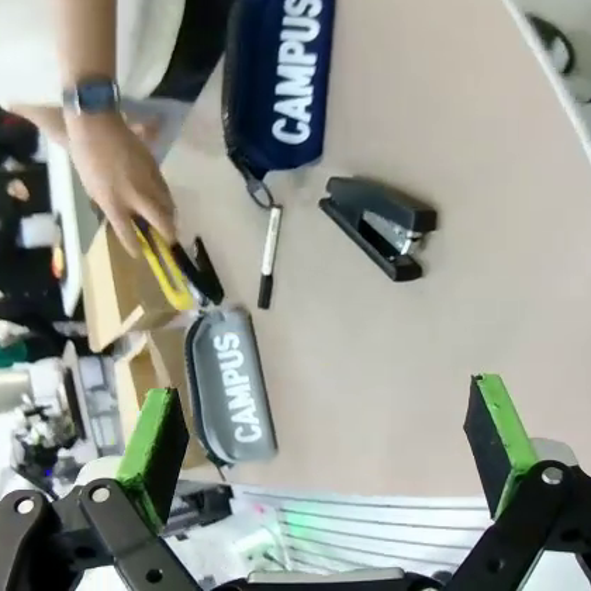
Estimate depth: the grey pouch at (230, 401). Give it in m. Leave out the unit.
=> 0.677
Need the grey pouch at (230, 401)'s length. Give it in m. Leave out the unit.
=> 0.212
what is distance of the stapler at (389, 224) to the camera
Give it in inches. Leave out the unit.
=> 16.6
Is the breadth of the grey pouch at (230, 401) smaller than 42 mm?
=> No
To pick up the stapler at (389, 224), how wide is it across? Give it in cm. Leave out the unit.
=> 6.0
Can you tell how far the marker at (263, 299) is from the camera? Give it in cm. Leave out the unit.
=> 63.9
